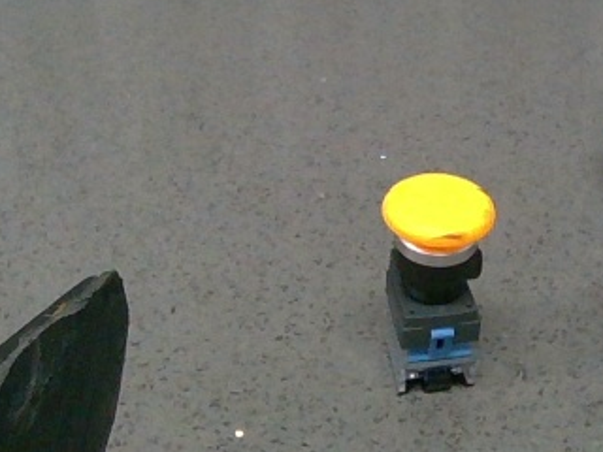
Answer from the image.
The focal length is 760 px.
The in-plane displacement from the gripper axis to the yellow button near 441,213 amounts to 0.020 m to the right and 0.080 m down.
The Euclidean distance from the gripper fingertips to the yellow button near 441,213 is 0.152 m.
